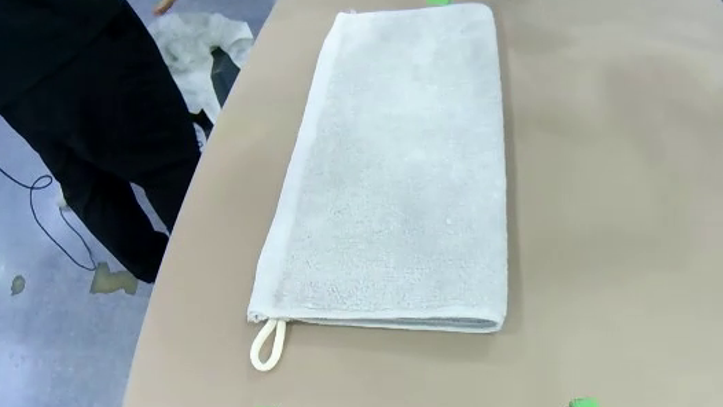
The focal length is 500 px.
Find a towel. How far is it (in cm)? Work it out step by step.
Pixel: (396, 175)
Opposite edges: (281, 190), (505, 181)
Size in pixels = √((505 − 281)² + (190 − 181)²) = 224 px
Physical size ≈ 17.8 cm
Depth = focal length × physical size / size in pixels = 500 × 17.8 / 224 = 39.7 cm
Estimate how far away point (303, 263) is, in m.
0.354
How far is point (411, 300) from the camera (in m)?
0.339
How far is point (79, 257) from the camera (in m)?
1.429
